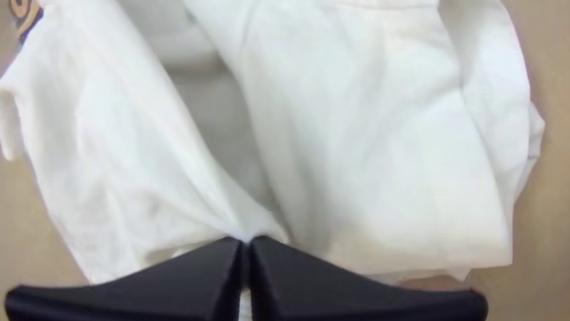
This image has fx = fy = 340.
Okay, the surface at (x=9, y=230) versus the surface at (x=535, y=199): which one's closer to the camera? The surface at (x=535, y=199) is nearer.
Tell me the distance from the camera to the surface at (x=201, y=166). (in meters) 0.120 metres.
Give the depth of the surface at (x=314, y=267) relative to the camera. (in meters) The depth is 0.070 metres.
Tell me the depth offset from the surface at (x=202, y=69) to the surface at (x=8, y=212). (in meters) Looks like 0.039 metres.
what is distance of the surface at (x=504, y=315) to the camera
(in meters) 0.173 metres or so.
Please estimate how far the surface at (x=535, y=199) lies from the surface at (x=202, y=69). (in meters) Looks like 0.226 metres.
